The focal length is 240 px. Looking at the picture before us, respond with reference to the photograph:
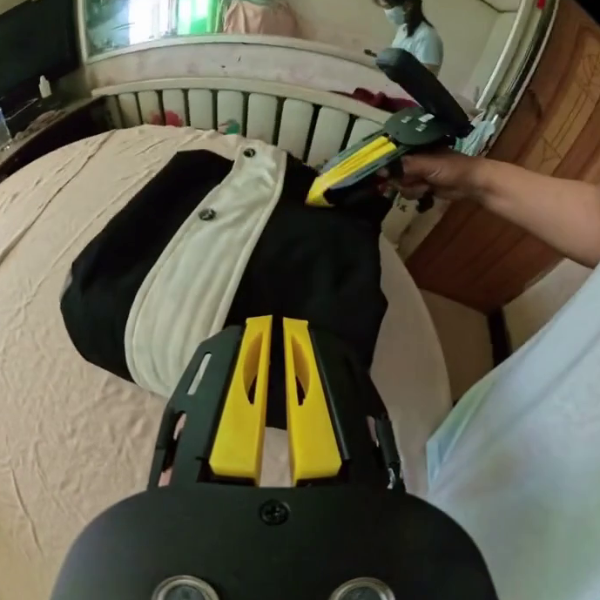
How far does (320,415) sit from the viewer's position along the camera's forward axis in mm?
73

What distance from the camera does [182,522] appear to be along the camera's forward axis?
0.04 meters

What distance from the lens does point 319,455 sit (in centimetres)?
6.1

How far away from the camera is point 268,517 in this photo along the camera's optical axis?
1.68 inches

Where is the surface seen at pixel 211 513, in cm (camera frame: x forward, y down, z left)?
(3.9, 4.8, 1.9)

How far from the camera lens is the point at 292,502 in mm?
43

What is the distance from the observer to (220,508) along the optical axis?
0.131 ft

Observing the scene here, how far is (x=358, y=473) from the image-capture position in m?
0.06

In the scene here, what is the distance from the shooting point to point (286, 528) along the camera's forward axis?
3.8 cm

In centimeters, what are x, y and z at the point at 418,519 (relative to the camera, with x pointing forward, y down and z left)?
(4.0, 5.1, -3.0)

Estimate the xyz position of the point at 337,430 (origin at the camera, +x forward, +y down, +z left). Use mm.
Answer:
(69, 41, -12)

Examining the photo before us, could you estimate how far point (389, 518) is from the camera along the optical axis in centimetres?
4.0
